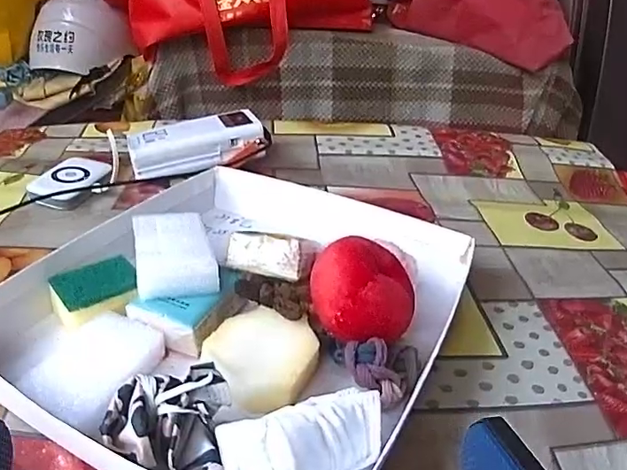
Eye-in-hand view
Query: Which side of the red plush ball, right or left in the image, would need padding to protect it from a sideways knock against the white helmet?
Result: Left
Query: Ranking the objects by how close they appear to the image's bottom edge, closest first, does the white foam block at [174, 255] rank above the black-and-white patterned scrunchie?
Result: No
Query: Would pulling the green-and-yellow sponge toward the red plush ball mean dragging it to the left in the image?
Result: No
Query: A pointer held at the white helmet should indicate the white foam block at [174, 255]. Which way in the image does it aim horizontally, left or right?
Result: Right
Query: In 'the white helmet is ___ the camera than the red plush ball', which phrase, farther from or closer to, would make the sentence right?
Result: Farther from
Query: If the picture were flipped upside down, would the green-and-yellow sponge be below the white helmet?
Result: No
